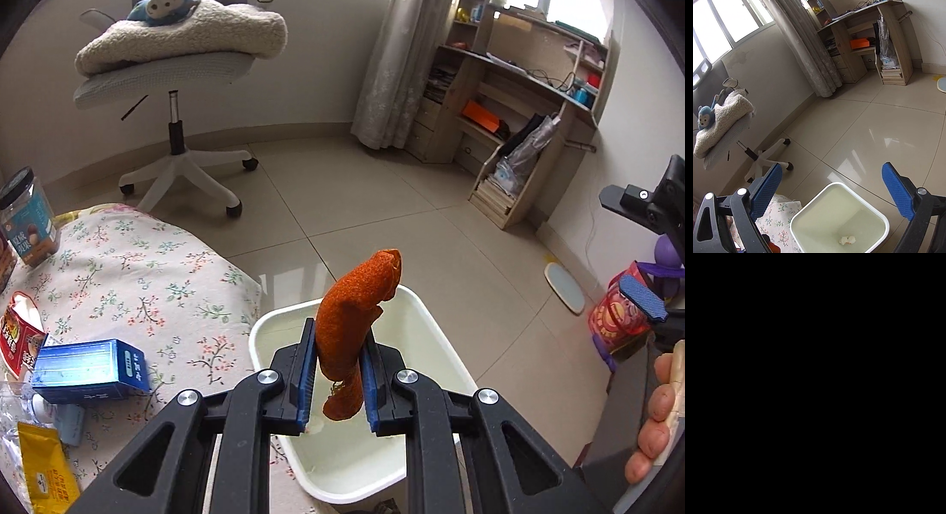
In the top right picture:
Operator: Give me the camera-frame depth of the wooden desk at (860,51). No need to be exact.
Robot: Around 115 centimetres
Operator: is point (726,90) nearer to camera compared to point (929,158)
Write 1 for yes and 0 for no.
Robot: 0
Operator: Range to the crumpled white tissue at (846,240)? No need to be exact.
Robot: Around 37 centimetres
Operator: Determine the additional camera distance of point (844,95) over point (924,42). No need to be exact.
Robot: Around 64 centimetres
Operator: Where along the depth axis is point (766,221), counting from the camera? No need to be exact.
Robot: Around 35 centimetres
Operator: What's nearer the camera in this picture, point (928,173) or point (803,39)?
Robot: Point (928,173)
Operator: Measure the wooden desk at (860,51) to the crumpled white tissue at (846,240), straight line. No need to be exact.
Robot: Around 149 centimetres
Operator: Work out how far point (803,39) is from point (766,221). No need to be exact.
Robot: Around 131 centimetres
